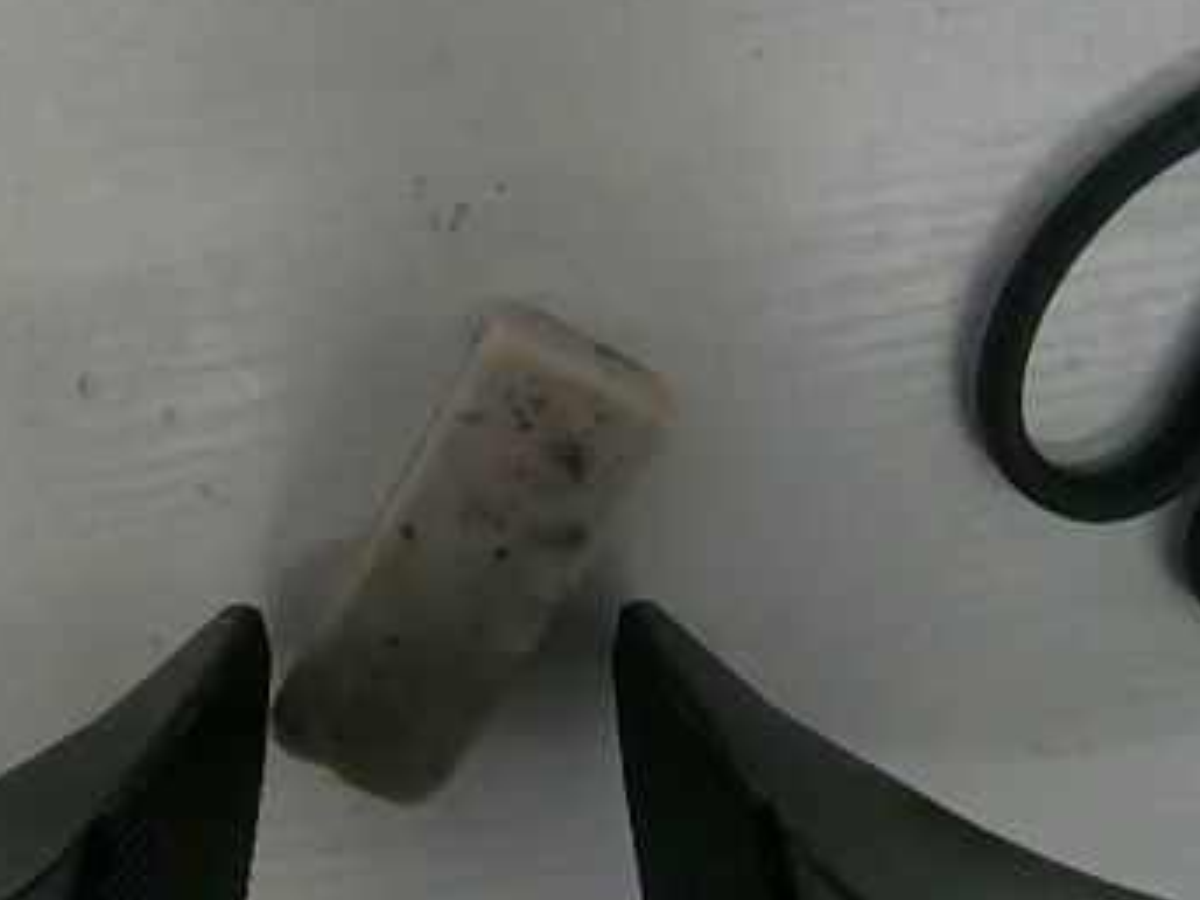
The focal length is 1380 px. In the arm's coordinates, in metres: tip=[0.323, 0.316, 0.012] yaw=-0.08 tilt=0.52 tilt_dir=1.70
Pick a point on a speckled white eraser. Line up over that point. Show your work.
Speckled white eraser: at (547, 428)
Where the gripper would land: (441, 614)
Error right in the picture ≈ 0.011 m
Error up in the picture ≈ 0.025 m
Picture right, in the arm's axes = (cos(yaw), sin(yaw)) = (cos(-0.08), sin(-0.08)) = (0.997, -0.080)
Picture up, in the arm's axes = (-sin(yaw), cos(yaw)) = (0.080, 0.997)
Move = error right * picture right + error up * picture up = 0.011 * (0.997, -0.080) + 0.025 * (0.080, 0.997) = (0.013, 0.024) m
Target = tip + move = (0.323, 0.316) + (0.013, 0.024) = (0.336, 0.340) m
Distance to move = sqrt(0.013^2 + 0.024^2) = 0.027 m
Already lined up (within 0.02 m)? 0.027 >= 0.02, so no
